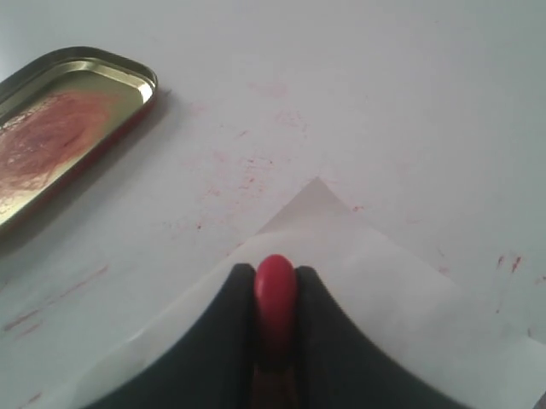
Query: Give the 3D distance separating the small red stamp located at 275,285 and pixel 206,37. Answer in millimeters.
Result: About 212 mm.
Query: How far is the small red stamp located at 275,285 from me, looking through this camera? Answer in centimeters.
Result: About 10.1 cm.
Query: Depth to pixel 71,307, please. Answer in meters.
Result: About 0.158 m.
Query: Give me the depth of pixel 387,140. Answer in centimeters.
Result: About 20.1 cm.
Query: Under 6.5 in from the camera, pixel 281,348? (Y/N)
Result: Y.
